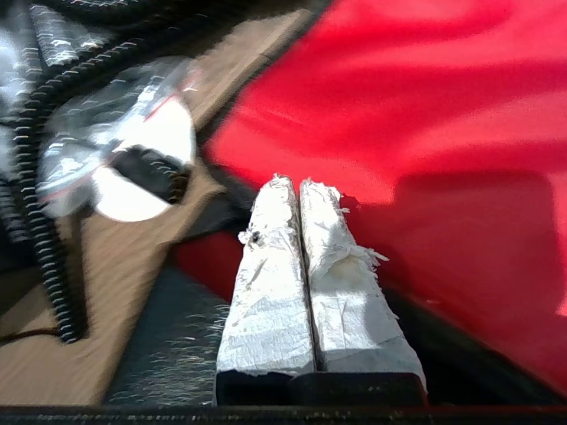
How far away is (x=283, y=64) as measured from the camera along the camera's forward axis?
25.1cm

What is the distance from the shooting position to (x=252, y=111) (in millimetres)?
255

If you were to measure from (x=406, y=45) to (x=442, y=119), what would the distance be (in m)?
0.049

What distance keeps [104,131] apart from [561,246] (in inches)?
12.07

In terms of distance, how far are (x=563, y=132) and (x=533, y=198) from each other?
3.5 centimetres

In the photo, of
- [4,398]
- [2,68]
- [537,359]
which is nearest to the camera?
[537,359]

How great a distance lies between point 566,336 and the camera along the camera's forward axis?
20.0 centimetres

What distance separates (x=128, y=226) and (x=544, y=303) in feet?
0.962

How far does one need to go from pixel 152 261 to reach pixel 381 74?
223mm

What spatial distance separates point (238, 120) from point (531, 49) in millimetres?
173

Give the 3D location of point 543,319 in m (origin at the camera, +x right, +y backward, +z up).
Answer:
(0.135, -0.205, -0.056)

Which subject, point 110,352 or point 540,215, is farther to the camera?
point 110,352

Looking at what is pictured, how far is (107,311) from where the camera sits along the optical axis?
0.328 metres

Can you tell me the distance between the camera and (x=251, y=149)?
0.829 ft

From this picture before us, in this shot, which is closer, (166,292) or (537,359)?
(537,359)

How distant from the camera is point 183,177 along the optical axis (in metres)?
0.292

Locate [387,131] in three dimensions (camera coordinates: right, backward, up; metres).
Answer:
(0.060, -0.228, 0.048)

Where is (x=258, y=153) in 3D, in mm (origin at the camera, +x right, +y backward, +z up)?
(-18, -251, 39)

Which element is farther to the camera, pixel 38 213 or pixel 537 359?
pixel 38 213

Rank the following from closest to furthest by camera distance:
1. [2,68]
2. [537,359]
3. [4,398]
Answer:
[537,359] < [2,68] < [4,398]

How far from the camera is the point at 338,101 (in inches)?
9.30

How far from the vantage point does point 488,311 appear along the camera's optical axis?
21.6cm

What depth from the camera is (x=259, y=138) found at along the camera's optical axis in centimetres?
25.1
